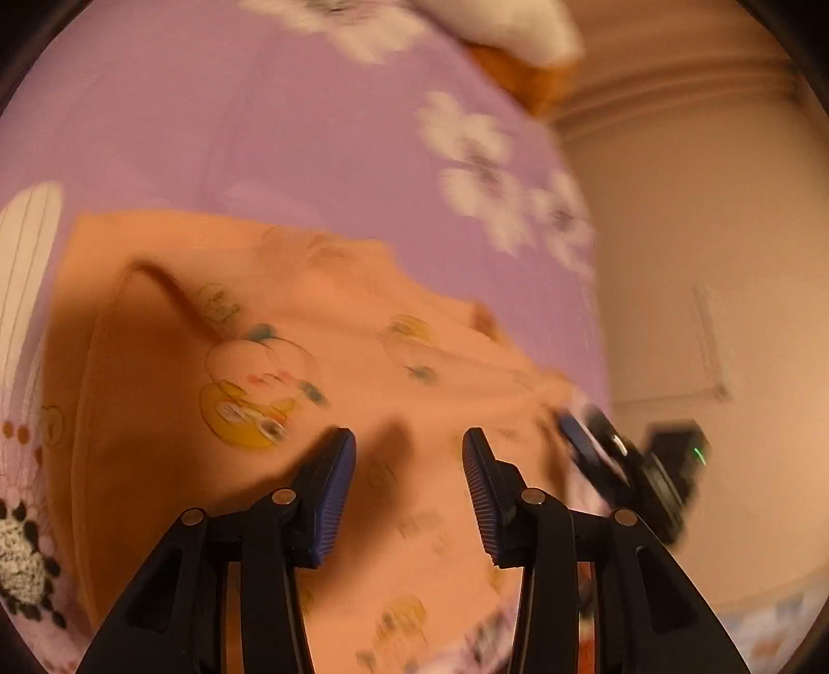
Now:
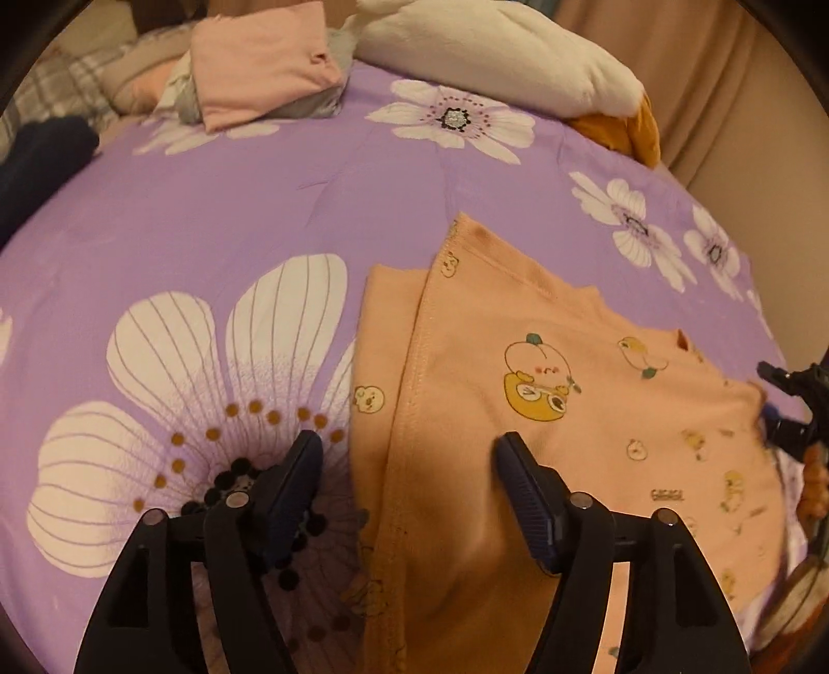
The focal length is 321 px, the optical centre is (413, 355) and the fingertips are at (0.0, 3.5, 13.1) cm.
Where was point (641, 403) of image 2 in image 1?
[397, 413]
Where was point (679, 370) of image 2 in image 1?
[461, 366]
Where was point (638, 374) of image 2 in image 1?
[403, 372]
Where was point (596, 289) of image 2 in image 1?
[384, 244]
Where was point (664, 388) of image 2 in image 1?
[434, 391]
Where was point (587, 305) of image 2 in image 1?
[364, 269]
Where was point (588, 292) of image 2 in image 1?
[373, 248]
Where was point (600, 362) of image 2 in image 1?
[355, 355]
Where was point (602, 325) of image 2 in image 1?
[376, 298]
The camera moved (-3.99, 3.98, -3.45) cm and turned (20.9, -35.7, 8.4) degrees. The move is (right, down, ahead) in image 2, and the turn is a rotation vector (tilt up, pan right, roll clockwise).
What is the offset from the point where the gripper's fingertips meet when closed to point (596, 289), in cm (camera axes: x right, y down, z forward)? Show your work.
Match in image 1: (384, 244)
Lens distortion: too large to triangulate
Estimated depth ≈ 19.3 cm
Right of the camera ≈ 12.7 cm
Down from the camera ≈ -4.6 cm
From the fingertips = (right, down, depth) - fingertips = (12.7, -4.6, 19.3) - (0.0, 3.5, 13.1) = (12.7, -8.1, 6.2) cm
Between the fingers? no
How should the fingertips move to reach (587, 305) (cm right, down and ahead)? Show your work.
Match in image 1: (364, 269)
Lens distortion: large, but it mostly cancels out here
With the camera's turn undone = (364, 269) rotated by (-20.9, 35.7, -8.4) degrees = (572, 382)
Parallax in y = 382 - 305 = 77 px
Pixels from centre = 382 - 355 = 27 px
Depth = (focal length × move down - pixels from centre × move ahead) / parallax = (321 × 3.98 - 27 × (-3.45)) / 77 = (1277.58 - (-93.15)) / 77 = 1370.73 / 77 = 17.8 cm
Right of the camera ≈ 10.9 cm
Down from the camera ≈ -3.1 cm
From the fingertips = (right, down, depth) - fingertips = (10.9, -3.1, 17.8) - (0.0, 3.5, 13.1) = (10.9, -6.6, 4.7) cm
Between the fingers? no
